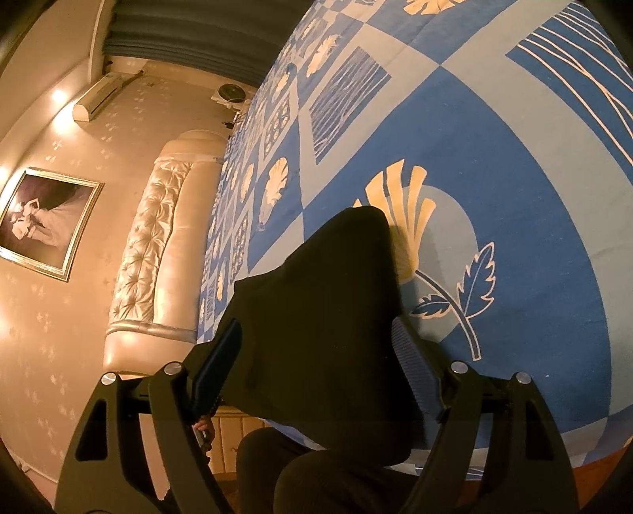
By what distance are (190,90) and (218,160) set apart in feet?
5.404

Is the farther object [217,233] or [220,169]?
[220,169]

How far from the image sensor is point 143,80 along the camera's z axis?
191.7 cm

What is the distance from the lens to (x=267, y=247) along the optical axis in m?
0.391

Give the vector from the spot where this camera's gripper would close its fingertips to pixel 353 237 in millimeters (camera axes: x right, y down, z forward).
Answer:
(23, -48, 34)

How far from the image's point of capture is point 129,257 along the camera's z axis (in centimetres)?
114.0

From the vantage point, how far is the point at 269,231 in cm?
39.8

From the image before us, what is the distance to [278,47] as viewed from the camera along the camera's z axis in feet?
6.256

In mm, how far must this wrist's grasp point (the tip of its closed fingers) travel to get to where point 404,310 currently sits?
55

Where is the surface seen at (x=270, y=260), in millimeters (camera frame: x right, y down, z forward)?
(-71, 7, 367)

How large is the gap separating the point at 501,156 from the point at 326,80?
0.349 metres

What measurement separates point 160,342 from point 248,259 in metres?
0.906

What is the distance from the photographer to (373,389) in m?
0.128

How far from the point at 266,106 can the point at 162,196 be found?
1074 mm

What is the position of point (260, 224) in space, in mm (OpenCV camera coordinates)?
(-109, -59, 457)

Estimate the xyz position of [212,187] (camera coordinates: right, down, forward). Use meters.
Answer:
(-0.704, -0.457, 1.493)

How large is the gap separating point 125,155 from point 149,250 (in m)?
1.157

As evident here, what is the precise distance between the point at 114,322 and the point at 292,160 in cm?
129.8

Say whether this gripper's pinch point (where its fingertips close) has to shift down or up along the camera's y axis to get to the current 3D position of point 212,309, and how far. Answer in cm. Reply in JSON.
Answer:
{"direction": "down", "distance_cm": 16.9}

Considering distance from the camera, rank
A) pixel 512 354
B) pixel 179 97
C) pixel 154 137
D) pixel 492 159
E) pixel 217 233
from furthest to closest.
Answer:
pixel 179 97 > pixel 154 137 > pixel 217 233 > pixel 492 159 > pixel 512 354

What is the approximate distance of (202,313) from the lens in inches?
40.79

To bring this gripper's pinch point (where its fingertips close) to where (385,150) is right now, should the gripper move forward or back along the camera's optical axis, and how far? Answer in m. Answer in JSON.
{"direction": "forward", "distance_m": 0.056}

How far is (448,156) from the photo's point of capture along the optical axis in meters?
0.130

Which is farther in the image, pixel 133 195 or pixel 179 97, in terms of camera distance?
pixel 179 97

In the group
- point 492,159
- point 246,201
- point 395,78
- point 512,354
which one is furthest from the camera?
point 246,201

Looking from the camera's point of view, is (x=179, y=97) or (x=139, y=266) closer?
(x=139, y=266)

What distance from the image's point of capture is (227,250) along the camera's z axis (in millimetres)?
767
